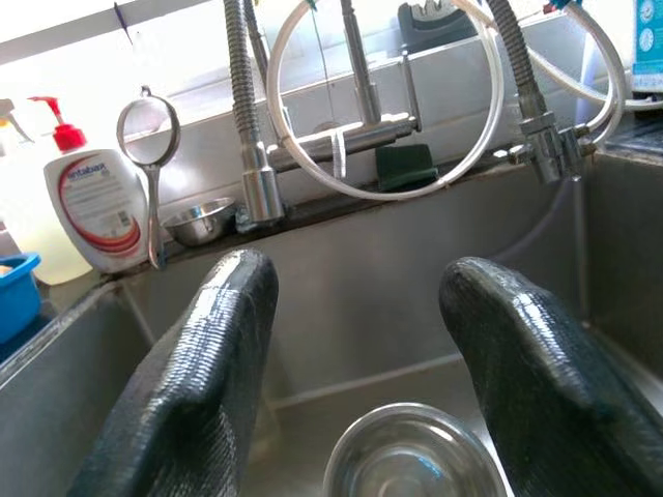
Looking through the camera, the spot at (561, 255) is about 48 centimeters away.
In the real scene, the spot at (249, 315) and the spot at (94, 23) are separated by 52 centimeters, point to point.
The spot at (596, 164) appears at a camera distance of 41 centimeters.
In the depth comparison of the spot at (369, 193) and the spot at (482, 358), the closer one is the spot at (482, 358).
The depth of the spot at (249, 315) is 7 centimeters.
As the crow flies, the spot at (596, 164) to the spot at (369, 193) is 23 centimeters.
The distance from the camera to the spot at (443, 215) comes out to 46 centimeters.
